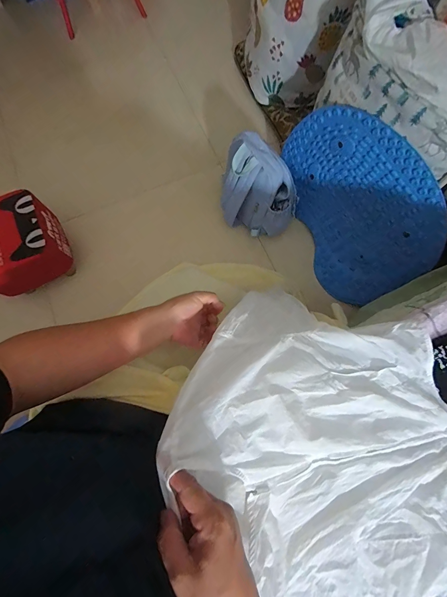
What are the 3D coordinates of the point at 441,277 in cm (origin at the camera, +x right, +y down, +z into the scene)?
(55.7, -5.5, 73.2)

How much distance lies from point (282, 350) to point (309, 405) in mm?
88

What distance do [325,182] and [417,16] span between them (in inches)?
16.39

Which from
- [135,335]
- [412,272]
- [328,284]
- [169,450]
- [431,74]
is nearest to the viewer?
[169,450]

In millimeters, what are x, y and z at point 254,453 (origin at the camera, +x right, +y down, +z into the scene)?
(39, 194, 360)

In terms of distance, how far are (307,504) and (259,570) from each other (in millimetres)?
104

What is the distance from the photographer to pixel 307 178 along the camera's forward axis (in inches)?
40.35

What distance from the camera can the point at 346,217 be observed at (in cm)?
97.4

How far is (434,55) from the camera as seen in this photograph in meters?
0.584

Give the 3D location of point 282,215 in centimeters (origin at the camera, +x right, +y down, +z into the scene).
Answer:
(19.8, -28.0, 96.5)

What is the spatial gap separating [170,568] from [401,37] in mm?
979

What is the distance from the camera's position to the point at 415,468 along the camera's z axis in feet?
1.444

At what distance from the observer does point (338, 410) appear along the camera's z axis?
43.6cm

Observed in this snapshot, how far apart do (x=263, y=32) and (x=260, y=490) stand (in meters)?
1.386

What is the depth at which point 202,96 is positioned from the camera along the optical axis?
1.843 metres

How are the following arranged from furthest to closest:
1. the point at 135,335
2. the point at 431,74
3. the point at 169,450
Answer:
the point at 431,74 > the point at 135,335 > the point at 169,450

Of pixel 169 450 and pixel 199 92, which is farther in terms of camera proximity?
pixel 199 92

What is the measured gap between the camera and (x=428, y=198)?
73.7 cm

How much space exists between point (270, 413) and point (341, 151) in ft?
2.695

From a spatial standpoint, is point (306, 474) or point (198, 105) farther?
point (198, 105)

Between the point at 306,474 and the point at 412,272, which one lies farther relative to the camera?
the point at 412,272

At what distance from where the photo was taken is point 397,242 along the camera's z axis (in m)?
0.861

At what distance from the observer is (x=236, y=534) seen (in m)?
0.259
